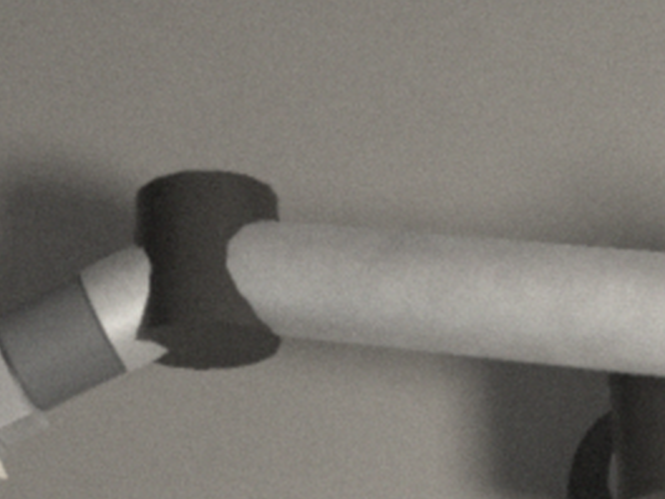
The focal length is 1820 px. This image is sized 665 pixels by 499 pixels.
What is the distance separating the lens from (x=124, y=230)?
4.377 ft

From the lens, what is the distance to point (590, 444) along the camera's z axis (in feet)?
4.015

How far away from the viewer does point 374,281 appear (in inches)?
41.58

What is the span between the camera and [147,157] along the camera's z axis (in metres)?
1.356

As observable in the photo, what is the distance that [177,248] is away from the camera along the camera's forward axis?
1.097 meters

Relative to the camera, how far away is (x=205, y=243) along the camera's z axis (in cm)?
109.6

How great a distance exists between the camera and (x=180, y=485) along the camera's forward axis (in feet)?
4.130

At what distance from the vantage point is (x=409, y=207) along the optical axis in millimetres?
1333
